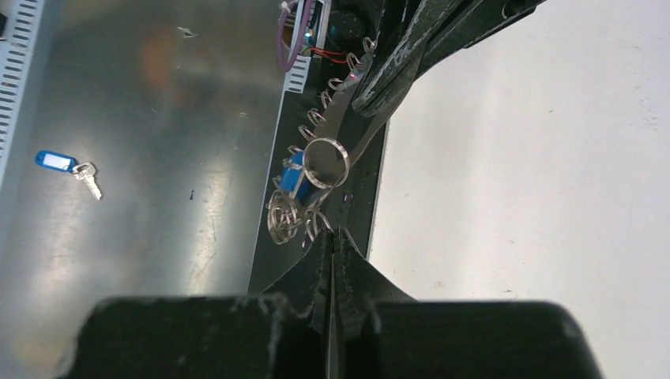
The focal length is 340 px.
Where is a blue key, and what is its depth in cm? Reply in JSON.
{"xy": [50, 159], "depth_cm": 45.4}
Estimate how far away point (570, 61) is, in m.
0.575
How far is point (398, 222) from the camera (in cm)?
51.5
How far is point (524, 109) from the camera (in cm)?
55.7
